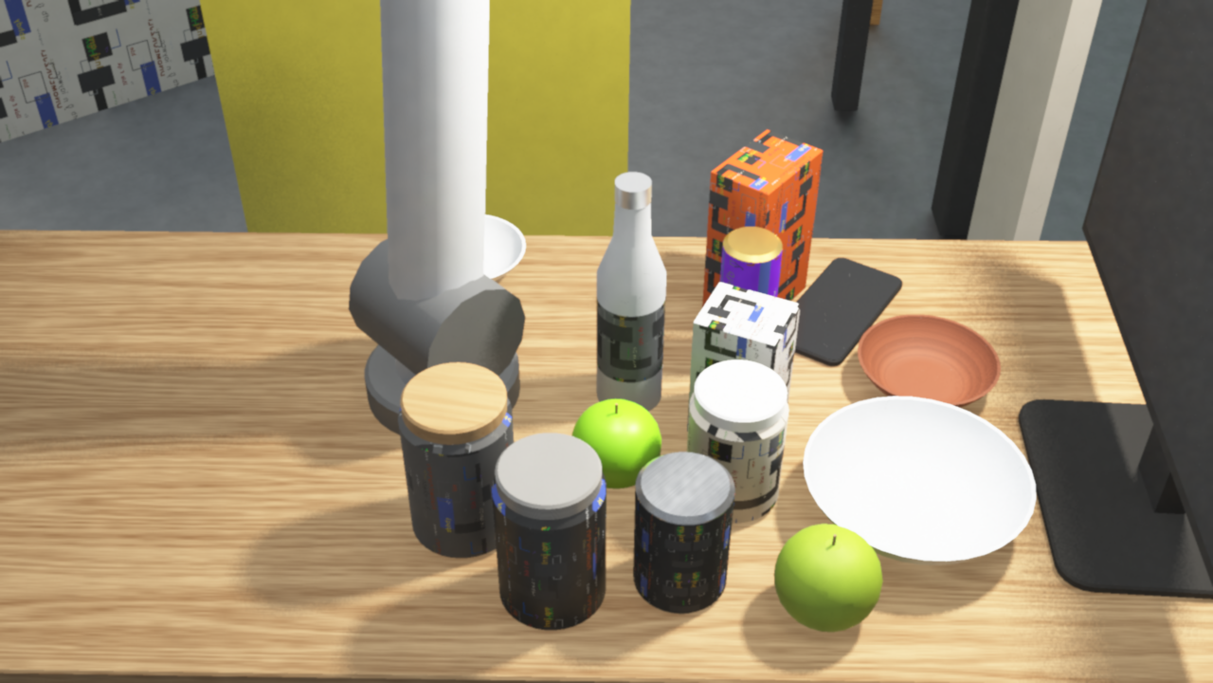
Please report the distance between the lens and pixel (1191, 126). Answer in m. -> 1.02 m from the camera.
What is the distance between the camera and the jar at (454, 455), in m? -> Depth: 0.98 m.
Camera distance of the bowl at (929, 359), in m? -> About 1.24 m.
